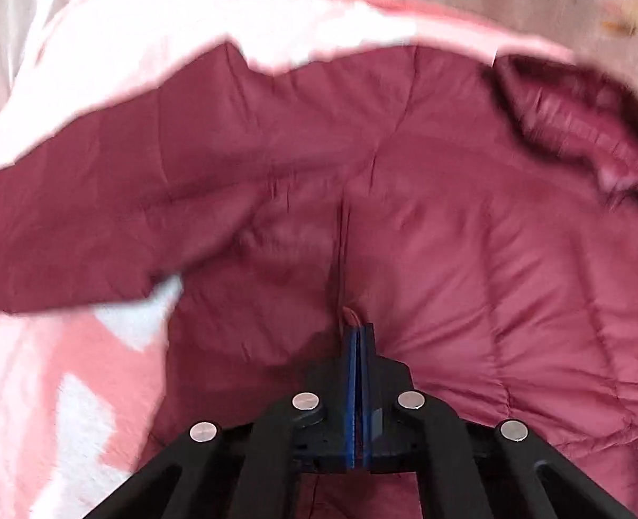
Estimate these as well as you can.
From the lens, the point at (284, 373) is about 129 millimeters away.
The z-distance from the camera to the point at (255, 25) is 251 millimeters.
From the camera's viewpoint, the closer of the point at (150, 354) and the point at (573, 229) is the point at (150, 354).
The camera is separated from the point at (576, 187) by 182 millimeters.
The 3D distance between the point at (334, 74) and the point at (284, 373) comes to 209 millimeters.
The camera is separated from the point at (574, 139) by 196 millimeters.
